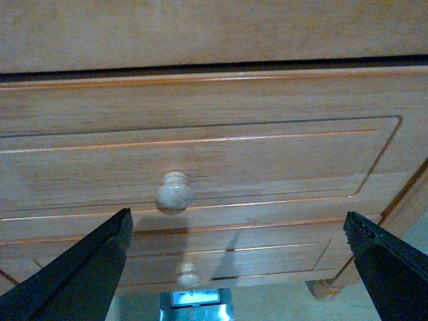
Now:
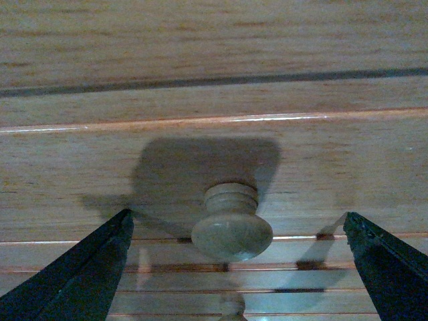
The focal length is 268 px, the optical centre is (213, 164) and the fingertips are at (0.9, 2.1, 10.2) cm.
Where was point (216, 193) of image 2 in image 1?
[167, 176]
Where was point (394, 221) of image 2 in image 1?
[263, 192]
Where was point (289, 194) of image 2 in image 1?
[204, 177]
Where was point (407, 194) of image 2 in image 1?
[262, 176]
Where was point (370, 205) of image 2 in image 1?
[246, 183]
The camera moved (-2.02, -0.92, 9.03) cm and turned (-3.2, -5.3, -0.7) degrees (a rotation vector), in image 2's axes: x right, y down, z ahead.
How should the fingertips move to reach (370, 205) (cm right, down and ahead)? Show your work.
In image 1: (246, 183)
Lens distortion: small
Corrected for the turn = (246, 183) rotated by (3.2, 5.3, 0.7) degrees = (271, 169)
Disparity in x = 271 − 370 = -99 px
Pixels from centre = 271 − 213 = 58 px
Depth = (focal length × move right − pixels from centre × move ahead) / disparity = (268 × (-2.02) − 58 × 9.03) / (-99) = (-541.36 − 523.74) / (-99) = -1065.1 / (-99) = 10.8 cm
Right of the camera = (x − centre x) × depth / focal length = (370 − 213) × 10.8 / 268 = 6.3 cm
Down from the camera = (y − centre y) × depth / focal length = (205 − 164) × 10.8 / 268 = 1.7 cm
Offset = (right, down, depth) − fingertips = (6.3, 1.7, 10.8) − (0.9, 2.1, 10.2) = (5.4, -0.4, 0.6) cm
If I closed now, would that point be between the fingertips? no
